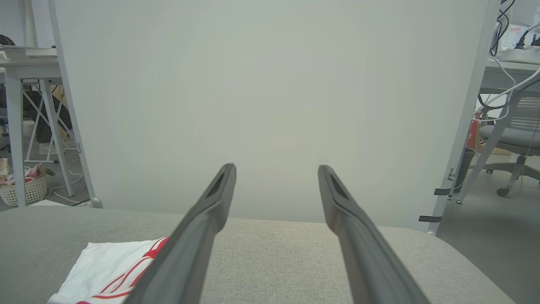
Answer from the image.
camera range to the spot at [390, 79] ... 526 mm
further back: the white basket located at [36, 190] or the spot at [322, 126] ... the white basket located at [36, 190]
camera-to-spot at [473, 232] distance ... 1079 mm
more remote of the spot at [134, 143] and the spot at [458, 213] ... the spot at [458, 213]
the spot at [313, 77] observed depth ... 547 mm
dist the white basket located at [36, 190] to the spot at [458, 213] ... 2538 mm
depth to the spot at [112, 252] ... 337 mm
